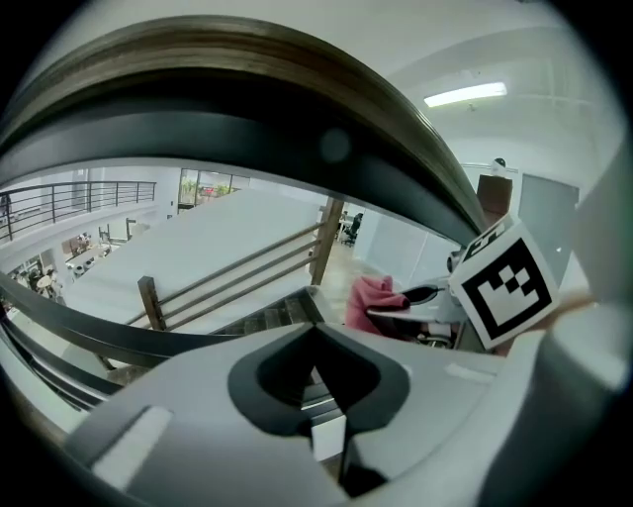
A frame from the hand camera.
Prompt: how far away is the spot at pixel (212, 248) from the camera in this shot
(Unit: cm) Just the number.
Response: 126.7

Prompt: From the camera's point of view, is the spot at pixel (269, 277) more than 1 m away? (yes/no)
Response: yes

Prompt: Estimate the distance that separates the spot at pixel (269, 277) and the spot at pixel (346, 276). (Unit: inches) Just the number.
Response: 46.7

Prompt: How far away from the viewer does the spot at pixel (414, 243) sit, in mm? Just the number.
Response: 2328

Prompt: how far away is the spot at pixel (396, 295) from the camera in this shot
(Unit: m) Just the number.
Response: 0.162

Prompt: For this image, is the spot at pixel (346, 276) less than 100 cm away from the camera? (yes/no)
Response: no

